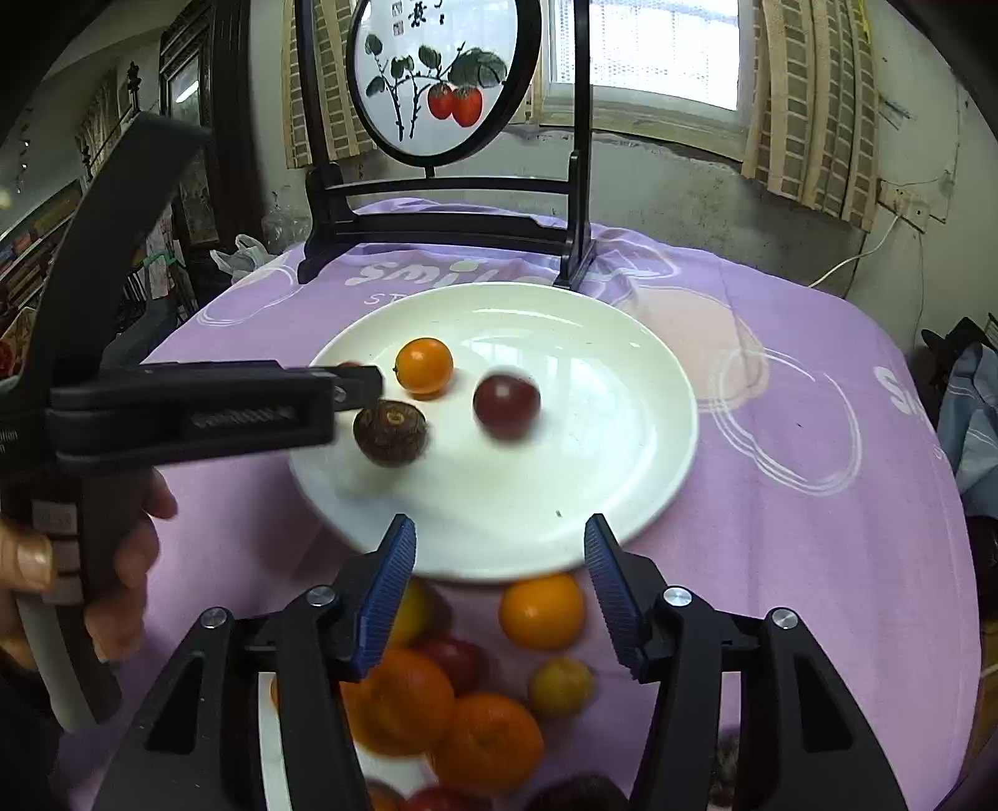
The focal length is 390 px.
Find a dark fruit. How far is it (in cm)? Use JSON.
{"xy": [390, 432], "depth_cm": 21.1}
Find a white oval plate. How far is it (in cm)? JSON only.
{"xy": [611, 443], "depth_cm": 22.8}
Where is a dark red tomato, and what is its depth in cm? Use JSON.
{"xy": [462, 660], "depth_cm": 13.5}
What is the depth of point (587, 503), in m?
0.200
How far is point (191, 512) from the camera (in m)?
0.202
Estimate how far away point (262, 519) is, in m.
0.202
